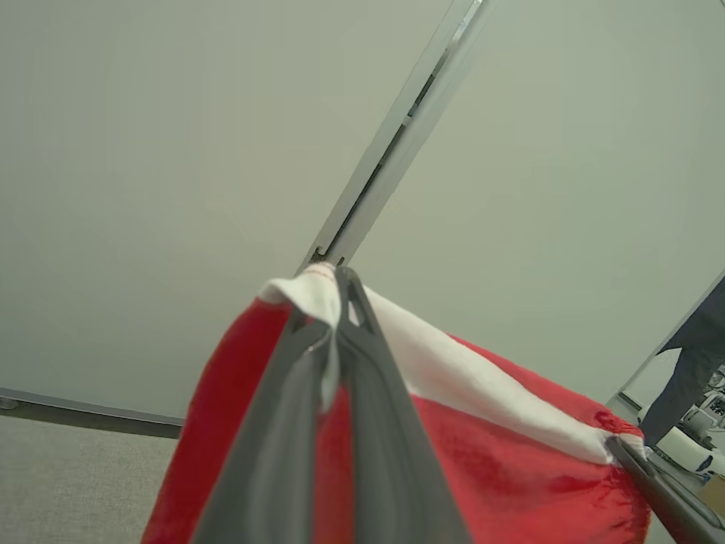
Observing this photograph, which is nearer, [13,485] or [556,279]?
[13,485]

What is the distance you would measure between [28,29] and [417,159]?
54.7 centimetres

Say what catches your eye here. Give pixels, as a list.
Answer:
- red garment [501, 454]

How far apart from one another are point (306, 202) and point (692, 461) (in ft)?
11.69

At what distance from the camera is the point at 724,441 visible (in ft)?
9.55

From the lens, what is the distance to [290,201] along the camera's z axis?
0.57 metres

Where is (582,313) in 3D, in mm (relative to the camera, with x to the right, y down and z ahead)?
(527, 98, 943)

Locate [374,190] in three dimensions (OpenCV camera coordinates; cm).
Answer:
(2.0, -13.8, 62.0)

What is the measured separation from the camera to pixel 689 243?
37.59 inches

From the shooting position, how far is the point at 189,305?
58.9cm

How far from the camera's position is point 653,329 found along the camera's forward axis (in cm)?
107.4

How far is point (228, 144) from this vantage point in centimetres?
49.7

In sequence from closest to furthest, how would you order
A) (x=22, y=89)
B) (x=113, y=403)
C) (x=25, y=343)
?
(x=22, y=89), (x=25, y=343), (x=113, y=403)

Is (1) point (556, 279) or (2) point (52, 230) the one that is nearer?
(2) point (52, 230)

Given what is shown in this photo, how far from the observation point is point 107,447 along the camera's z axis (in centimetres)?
28.0

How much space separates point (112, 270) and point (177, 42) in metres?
0.33

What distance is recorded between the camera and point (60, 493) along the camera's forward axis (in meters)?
0.23

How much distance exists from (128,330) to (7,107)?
13.96 inches
